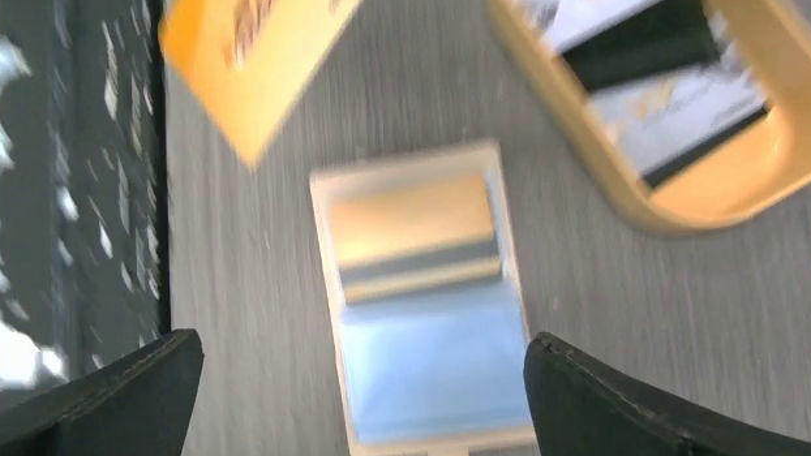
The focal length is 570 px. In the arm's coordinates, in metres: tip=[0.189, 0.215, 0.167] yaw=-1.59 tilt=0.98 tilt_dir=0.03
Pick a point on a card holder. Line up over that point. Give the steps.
Card holder: at (423, 300)
Going straight down, the gripper lands at: (384, 341)
Gap right in the picture: about 0.021 m
Gap up in the picture: about 0.021 m
Picture right, in the arm's axes = (cos(yaw), sin(yaw)) = (cos(-1.59), sin(-1.59)) = (-0.019, -1.000)
Picture up, in the arm's axes = (-sin(yaw), cos(yaw)) = (1.000, -0.019)
Move = gap right * picture right + gap up * picture up = 0.021 * (-0.019, -1.000) + 0.021 * (1.000, -0.019) = (0.021, -0.021) m
Target = tip + move = (0.189, 0.215) + (0.021, -0.021) = (0.210, 0.194) m
Length of the move = sqrt(0.021^2 + (-0.021)^2) = 0.030 m
Lined up already (within 0.02 m)? 0.030 >= 0.02, so no
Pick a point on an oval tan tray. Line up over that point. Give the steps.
Oval tan tray: at (794, 140)
Going straight down, the gripper lands at: (384, 341)
Gap right in the picture: about 0.205 m
Gap up in the picture: about 0.098 m
Picture right, in the arm's axes = (cos(yaw), sin(yaw)) = (cos(-1.59), sin(-1.59)) = (-0.019, -1.000)
Picture up, in the arm's axes = (-sin(yaw), cos(yaw)) = (1.000, -0.019)
Move = gap right * picture right + gap up * picture up = 0.205 * (-0.019, -1.000) + 0.098 * (1.000, -0.019) = (0.094, -0.207) m
Target = tip + move = (0.189, 0.215) + (0.094, -0.207) = (0.283, 0.008) m
Length of the move = sqrt(0.094^2 + (-0.207)^2) = 0.227 m
Lined up already (within 0.02 m)? 0.227 >= 0.02, so no
